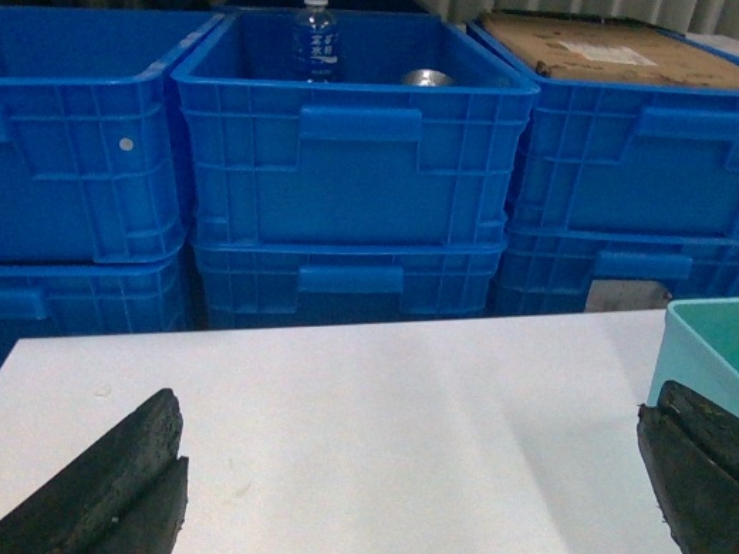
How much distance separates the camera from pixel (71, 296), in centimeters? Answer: About 50.9 cm from the camera.
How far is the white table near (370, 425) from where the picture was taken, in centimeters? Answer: Roughly 43.8 cm from the viewpoint.
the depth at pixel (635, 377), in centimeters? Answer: Somewhere near 49.7 cm.
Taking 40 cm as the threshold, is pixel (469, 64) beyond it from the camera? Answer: Yep.
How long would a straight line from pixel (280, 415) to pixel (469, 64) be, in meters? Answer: I get 0.469 m.
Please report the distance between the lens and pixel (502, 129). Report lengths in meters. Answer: That's 0.515 m.
